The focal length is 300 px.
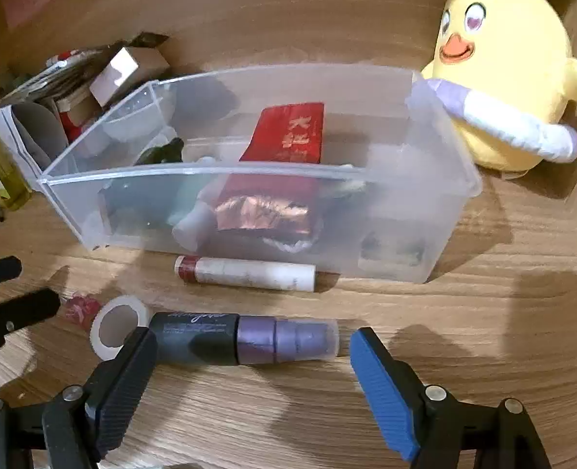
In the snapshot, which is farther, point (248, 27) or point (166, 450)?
point (248, 27)

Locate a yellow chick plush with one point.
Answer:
[509, 93]

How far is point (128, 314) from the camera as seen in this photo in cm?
14.4

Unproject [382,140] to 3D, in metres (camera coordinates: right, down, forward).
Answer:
(0.090, -0.088, 0.263)

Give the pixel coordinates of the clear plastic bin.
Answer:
(445,205)

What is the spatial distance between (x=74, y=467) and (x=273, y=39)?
1.220 feet

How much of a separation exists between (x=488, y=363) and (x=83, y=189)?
10.07 inches

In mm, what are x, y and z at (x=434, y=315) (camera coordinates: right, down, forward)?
(82, 42, 147)

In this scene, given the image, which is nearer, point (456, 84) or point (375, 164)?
point (456, 84)

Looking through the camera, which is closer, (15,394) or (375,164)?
(15,394)

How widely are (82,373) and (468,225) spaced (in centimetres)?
27.6

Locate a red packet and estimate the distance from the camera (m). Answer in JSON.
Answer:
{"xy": [291, 137], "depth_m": 0.215}

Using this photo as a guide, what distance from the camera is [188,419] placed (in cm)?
12.0

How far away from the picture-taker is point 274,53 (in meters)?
0.302

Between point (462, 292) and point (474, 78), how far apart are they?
150 mm

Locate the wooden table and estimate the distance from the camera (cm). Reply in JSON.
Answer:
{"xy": [305, 442], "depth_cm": 11.0}

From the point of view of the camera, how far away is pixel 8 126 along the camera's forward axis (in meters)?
0.206

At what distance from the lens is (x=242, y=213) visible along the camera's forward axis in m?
0.148

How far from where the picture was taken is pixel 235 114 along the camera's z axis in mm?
271

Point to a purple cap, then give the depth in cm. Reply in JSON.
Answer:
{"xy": [243, 336], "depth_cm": 12.7}

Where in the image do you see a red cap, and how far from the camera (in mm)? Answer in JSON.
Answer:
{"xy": [190, 269], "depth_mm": 169}

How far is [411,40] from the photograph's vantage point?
26.1 cm

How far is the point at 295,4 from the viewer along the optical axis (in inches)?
10.01
